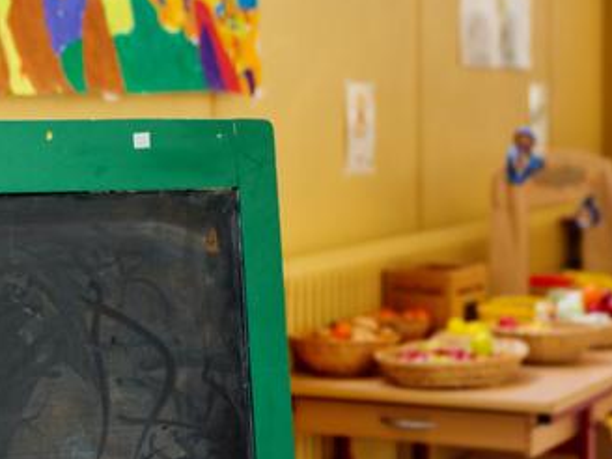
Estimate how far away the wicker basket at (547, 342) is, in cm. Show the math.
Edges: (501, 334), (596, 334)
Actual size ≈ 21.5 cm
Apparent size = 596 - 501 = 95 px
Focal length ≈ 1650 px
Depth = focal length × actual size / apparent size = 1650 × 21.5 / 95 = 373.4 cm
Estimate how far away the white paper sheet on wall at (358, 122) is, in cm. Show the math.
Edges: (360, 81), (361, 175)
Actual size ≈ 24.4 cm
Apparent size = √((361 - 360)² + (175 - 81)²) = 94 px
Depth = focal length × actual size / apparent size = 1650 × 24.4 / 94 = 428.3 cm
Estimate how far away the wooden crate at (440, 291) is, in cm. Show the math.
Edges: (380, 295), (486, 295)
Actual size ≈ 26.4 cm
Apparent size = 486 - 380 = 106 px
Depth = focal length × actual size / apparent size = 1650 × 26.4 / 106 = 410.9 cm
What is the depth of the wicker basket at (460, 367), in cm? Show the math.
Edges: (377, 369), (525, 361)
Actual size ≈ 30.4 cm
Apparent size = √((525 - 377)² + (369 - 361)²) = 148 px
Depth = focal length × actual size / apparent size = 1650 × 30.4 / 148 = 338.9 cm
